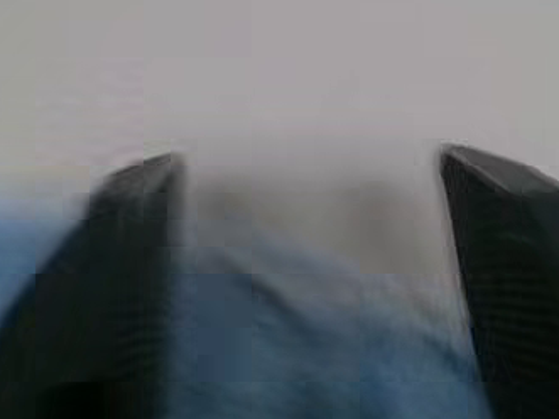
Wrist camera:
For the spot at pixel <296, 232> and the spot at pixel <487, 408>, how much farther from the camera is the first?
2.8 centimeters

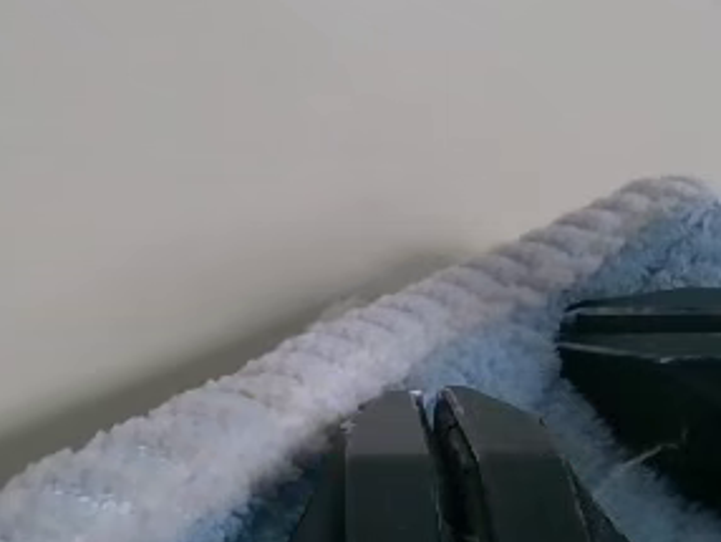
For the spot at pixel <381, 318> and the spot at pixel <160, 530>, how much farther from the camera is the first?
4.0 centimeters

